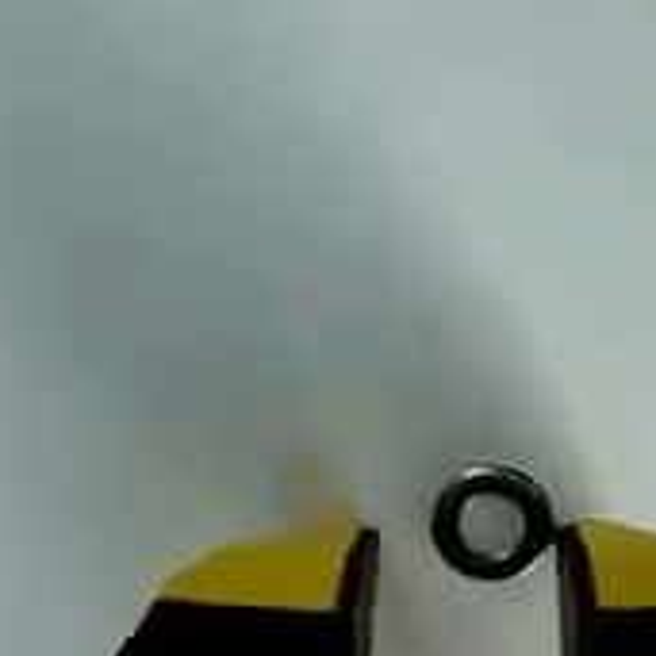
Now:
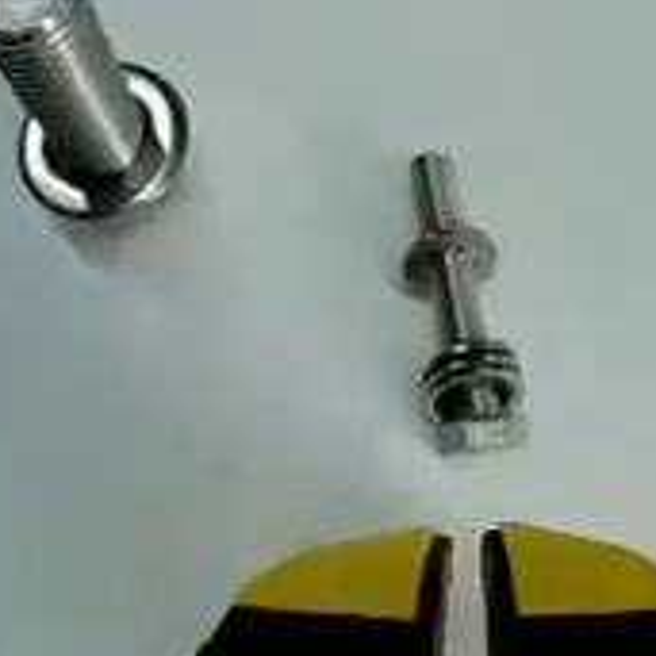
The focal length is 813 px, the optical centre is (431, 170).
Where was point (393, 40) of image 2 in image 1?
out of view
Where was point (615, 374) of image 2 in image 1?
out of view
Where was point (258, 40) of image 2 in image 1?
out of view
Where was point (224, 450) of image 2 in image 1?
out of view
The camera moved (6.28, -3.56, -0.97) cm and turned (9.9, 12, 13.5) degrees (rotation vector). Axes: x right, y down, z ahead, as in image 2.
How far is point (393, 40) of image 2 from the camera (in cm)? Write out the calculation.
Match in image 1: out of view, so can't triangulate
Estimated depth ~ 19.3 cm
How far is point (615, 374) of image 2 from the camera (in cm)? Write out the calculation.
Match in image 1: out of view, so can't triangulate
Estimated depth ~ 16.4 cm
